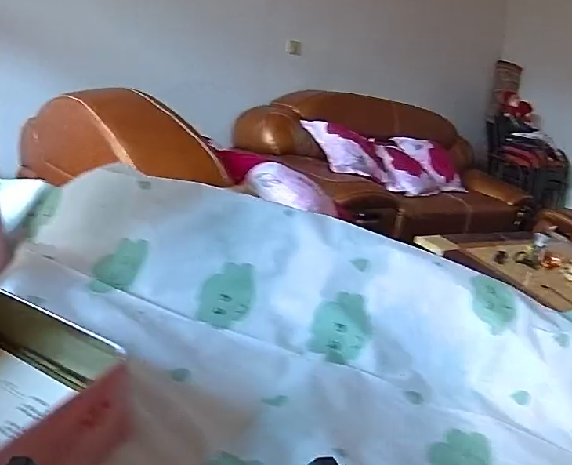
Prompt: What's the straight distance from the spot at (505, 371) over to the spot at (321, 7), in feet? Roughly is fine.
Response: 10 feet.

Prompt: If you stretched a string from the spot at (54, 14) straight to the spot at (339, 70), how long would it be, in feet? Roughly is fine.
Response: 6 feet.

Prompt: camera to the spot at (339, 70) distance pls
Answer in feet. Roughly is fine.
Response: 10 feet.

